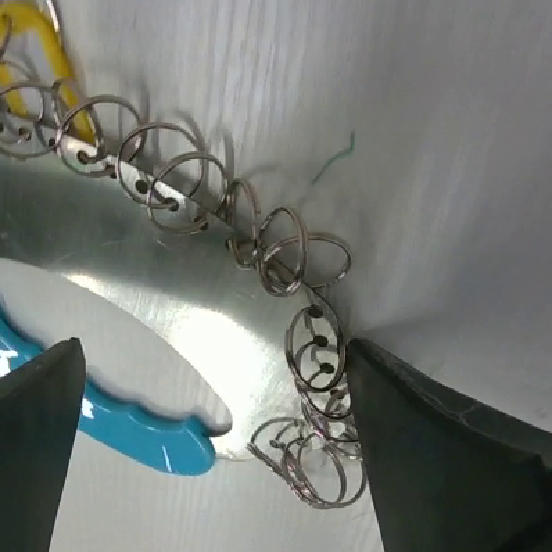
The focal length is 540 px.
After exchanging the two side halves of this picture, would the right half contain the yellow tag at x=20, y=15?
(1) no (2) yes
(2) yes

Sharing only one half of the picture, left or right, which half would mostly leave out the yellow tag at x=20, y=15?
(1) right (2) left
(1) right

